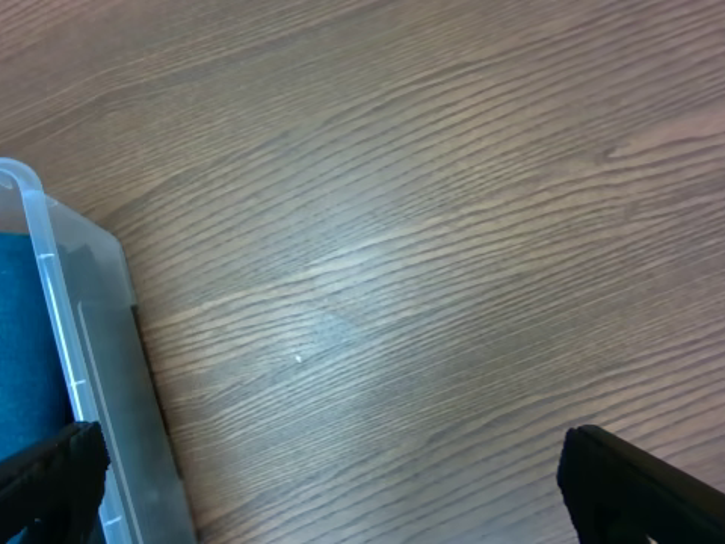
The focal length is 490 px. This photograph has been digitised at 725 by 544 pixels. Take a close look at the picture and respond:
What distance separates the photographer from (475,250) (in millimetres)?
413

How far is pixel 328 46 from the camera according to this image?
442mm

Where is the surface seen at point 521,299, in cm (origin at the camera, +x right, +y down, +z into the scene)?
(12.9, 2.3, 40.6)

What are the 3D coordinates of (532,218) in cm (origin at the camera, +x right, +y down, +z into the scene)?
(14.0, -4.4, 41.5)

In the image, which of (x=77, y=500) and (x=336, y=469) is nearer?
(x=77, y=500)

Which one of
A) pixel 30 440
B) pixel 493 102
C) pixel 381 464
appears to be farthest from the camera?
pixel 493 102

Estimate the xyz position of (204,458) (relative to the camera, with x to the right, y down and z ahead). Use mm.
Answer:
(-131, 155, 398)

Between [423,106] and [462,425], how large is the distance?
0.27 metres

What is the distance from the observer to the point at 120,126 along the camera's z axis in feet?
1.44

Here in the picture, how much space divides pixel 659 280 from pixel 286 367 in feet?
1.01

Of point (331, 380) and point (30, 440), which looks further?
point (331, 380)

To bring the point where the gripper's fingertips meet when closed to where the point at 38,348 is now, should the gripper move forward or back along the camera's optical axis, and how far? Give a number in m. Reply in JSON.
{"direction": "forward", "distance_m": 0.222}

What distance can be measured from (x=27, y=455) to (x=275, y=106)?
40.6 centimetres

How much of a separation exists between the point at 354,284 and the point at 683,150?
29.3cm

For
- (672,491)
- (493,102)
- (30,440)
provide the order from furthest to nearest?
(493,102) → (30,440) → (672,491)

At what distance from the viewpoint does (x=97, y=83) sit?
0.45 meters

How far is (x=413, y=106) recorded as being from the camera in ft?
1.41

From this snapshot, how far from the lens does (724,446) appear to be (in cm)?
38.7

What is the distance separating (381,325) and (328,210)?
108 millimetres

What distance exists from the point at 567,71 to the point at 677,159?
116 millimetres

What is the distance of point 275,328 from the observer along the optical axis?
41.0cm

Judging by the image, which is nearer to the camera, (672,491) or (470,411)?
(672,491)

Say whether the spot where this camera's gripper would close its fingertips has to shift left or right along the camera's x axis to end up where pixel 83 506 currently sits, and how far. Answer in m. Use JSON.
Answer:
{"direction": "left", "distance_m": 0.044}

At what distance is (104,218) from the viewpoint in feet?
1.41

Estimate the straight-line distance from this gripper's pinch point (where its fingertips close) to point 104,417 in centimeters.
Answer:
25.1

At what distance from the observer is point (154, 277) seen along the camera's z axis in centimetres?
42.0

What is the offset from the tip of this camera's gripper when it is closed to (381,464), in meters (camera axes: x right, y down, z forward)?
(0.021, 0.120, 0.299)
